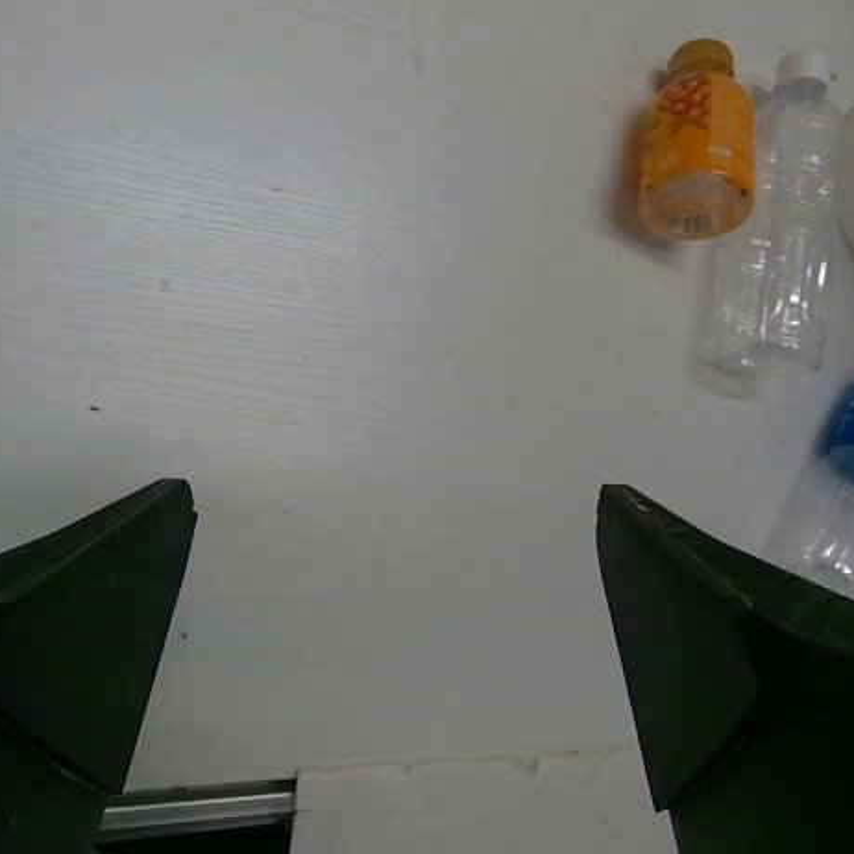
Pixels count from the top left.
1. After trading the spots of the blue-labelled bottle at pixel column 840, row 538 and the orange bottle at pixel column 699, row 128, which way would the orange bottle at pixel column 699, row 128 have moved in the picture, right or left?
Right
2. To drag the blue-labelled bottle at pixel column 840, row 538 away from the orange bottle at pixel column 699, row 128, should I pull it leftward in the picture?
No
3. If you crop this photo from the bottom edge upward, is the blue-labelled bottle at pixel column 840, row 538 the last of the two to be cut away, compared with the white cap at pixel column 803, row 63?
No
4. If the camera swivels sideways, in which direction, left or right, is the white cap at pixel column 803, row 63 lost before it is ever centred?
Left
